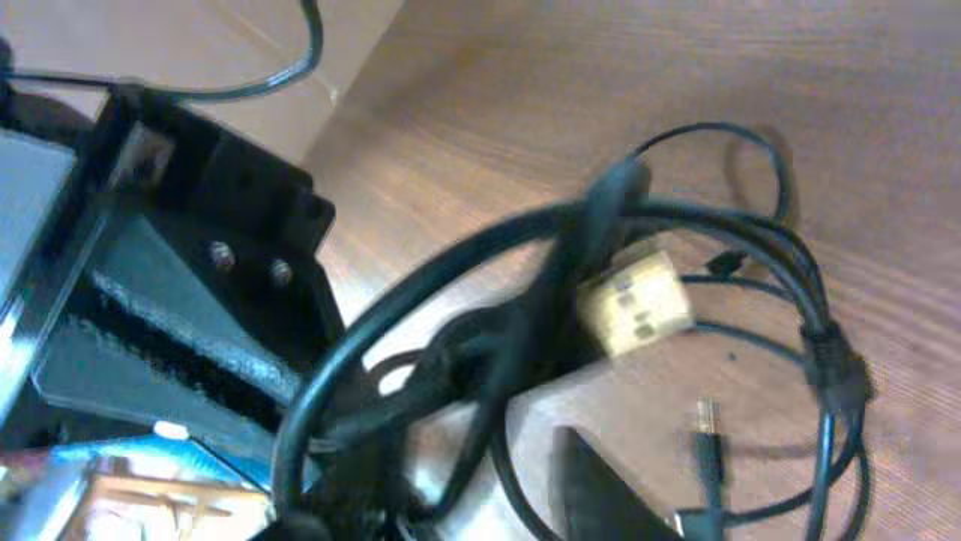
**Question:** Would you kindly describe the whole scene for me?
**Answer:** A looped bundle of black cables with metal-tipped connectors is seen close up over a brown wood-grain surface. Black mechanical parts with screws fill the left side, and a bright, cluttered area shows at the bottom left.

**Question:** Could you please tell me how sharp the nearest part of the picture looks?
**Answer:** Rather blurry

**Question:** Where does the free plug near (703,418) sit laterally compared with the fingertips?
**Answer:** right by 5.9 in

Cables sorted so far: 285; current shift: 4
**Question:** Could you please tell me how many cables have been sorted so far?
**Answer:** So far, 285 cables have been sorted.

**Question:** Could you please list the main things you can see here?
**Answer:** Black cables, metal-tipped connectors, black gripper parts, a brown wood-grain surface

